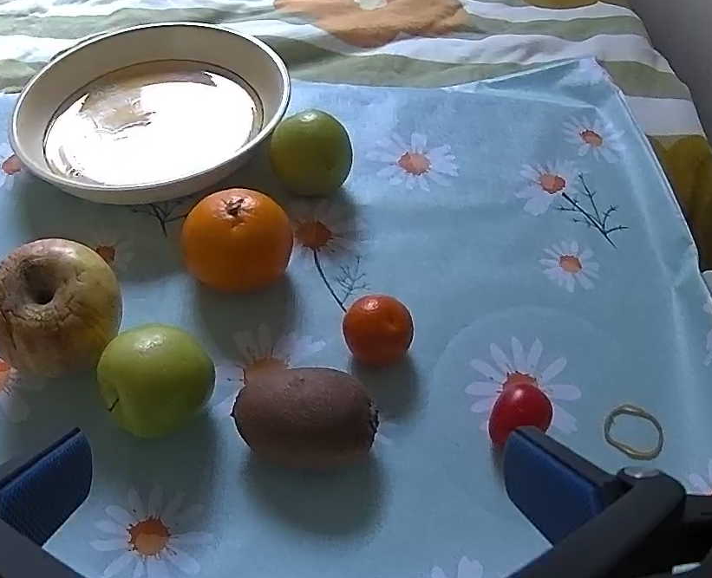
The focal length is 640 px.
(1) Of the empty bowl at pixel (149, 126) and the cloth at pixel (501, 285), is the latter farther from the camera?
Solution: no
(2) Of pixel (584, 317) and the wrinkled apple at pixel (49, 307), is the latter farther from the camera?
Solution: no
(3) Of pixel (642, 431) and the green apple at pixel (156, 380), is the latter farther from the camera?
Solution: no
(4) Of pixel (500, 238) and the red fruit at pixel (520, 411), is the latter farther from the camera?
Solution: no
